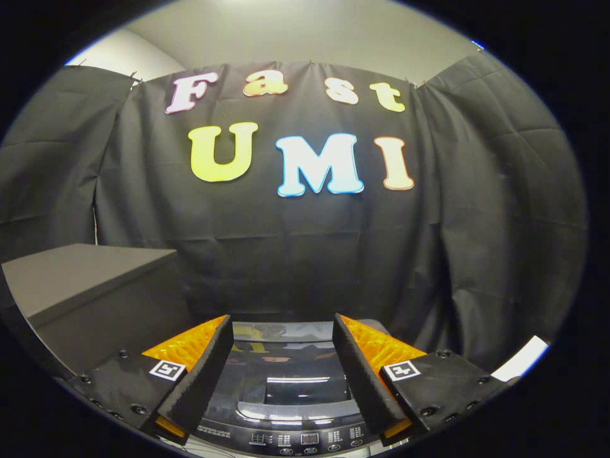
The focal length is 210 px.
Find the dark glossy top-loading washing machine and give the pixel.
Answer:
(289, 407)

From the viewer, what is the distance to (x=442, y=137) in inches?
31.56

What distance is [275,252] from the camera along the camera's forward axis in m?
0.853

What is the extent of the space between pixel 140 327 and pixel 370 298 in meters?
0.914

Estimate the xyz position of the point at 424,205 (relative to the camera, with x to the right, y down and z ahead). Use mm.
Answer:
(579, -133, 882)

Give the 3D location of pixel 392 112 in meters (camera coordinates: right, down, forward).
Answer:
(0.476, -0.705, 0.867)

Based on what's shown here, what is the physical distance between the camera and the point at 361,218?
86.5 centimetres

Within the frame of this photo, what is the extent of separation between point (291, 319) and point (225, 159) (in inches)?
34.64

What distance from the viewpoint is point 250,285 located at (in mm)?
851

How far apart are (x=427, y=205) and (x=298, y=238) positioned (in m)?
0.647

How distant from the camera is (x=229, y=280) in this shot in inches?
33.08

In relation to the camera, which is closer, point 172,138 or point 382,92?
point 172,138

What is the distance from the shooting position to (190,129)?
77.4cm

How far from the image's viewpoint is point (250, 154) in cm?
83.4

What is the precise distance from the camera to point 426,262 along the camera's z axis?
89.3cm

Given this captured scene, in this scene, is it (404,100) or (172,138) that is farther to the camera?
(404,100)

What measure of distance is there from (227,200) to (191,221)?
7.62 inches
